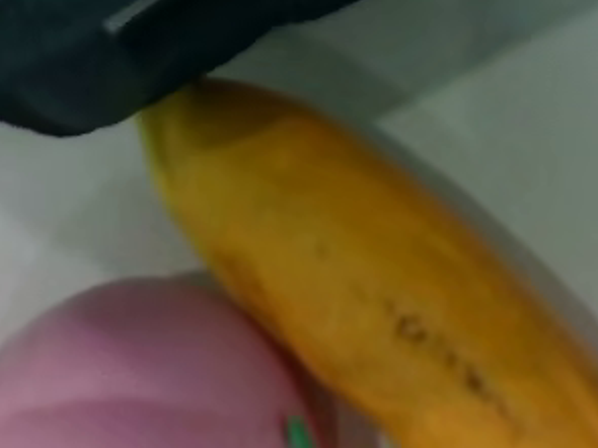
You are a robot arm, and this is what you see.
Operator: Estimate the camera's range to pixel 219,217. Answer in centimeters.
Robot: 20.2cm
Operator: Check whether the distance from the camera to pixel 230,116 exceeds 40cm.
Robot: No
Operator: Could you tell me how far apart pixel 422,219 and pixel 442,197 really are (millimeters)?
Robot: 33mm
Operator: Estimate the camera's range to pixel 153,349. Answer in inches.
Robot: 7.5in
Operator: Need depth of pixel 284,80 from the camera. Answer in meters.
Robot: 0.237m
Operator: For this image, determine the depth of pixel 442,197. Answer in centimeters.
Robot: 23.0cm
